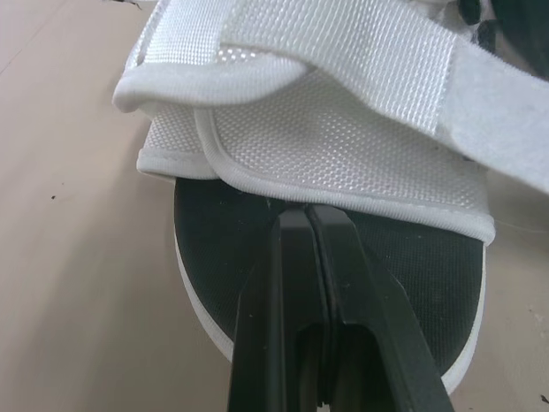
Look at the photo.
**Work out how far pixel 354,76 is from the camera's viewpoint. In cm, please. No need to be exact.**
7

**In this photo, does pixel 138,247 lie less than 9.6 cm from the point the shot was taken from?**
no

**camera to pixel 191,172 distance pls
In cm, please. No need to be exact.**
11

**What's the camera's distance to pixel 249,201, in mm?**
106

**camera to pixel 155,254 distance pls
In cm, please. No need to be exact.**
13

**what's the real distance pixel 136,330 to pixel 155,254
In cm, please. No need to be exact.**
3

